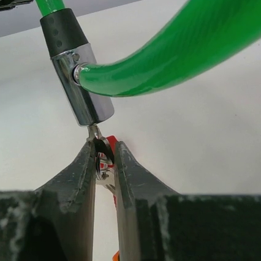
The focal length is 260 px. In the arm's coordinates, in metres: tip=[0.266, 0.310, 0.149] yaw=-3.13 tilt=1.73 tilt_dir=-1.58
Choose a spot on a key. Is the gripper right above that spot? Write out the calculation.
Key: pixel (102, 148)
Going straight down, the gripper lands at: (104, 145)
Offset right in the picture: about -0.001 m
Offset up in the picture: about -0.005 m
Picture right, in the arm's axes = (cos(yaw), sin(yaw)) = (cos(-3.13), sin(-3.13)) = (-1.000, -0.012)
Picture up, in the arm's axes = (-sin(yaw), cos(yaw)) = (0.012, -1.000)
Move = offset right * picture right + offset up * picture up = -0.001 * (-1.000, -0.012) + (-0.005) * (0.012, -1.000) = (0.001, 0.005) m
Goal = tip + move = (0.266, 0.310) + (0.001, 0.005) = (0.267, 0.315) m
Length of the move = sqrt(0.001^2 + 0.005^2) = 0.005 m
Lined up (within 0.02 m)? 0.005 < 0.02, so yes
